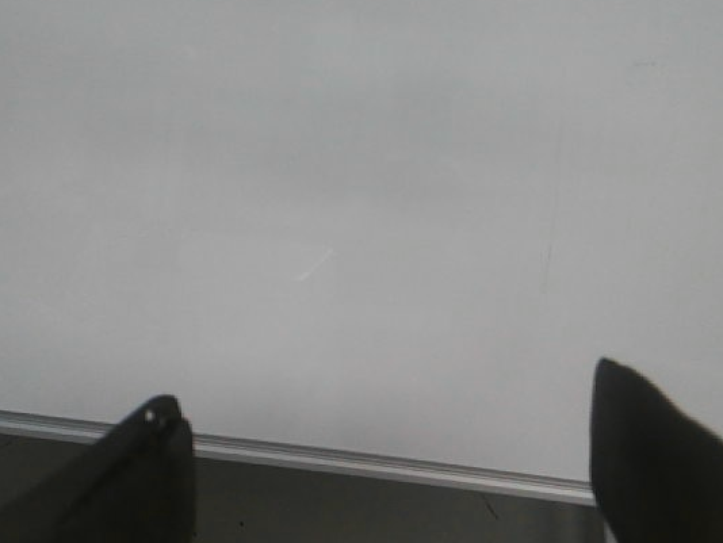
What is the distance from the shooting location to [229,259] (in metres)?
0.345

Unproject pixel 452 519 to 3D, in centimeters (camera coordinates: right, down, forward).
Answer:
(14.4, 39.0, 106.1)

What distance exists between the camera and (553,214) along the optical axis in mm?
316

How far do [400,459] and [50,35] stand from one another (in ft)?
0.951

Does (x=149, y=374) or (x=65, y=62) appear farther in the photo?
(x=149, y=374)

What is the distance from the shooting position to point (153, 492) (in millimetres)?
99

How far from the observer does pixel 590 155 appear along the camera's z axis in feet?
0.983

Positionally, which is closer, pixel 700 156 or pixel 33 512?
pixel 33 512

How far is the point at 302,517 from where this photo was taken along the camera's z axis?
3.450 ft

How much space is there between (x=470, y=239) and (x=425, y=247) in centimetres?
2.2

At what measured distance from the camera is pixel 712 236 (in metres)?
0.314

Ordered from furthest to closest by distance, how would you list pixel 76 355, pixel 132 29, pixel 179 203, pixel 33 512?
pixel 76 355 > pixel 179 203 > pixel 132 29 > pixel 33 512

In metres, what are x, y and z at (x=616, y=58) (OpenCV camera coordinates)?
(0.108, -0.090, 0.278)

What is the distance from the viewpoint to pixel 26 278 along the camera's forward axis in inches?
14.28

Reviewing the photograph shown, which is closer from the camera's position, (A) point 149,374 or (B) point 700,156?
(B) point 700,156

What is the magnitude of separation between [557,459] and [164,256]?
25.1 cm

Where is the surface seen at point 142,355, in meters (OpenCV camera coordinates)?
(-0.123, 0.047, 0.383)

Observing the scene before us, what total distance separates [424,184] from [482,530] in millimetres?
879

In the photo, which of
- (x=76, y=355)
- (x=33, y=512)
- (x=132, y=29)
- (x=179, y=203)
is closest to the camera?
(x=33, y=512)

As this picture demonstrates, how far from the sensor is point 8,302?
372mm

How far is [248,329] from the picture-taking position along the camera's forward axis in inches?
14.44

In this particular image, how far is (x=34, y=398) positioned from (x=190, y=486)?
339 millimetres

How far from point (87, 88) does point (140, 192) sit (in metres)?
0.053
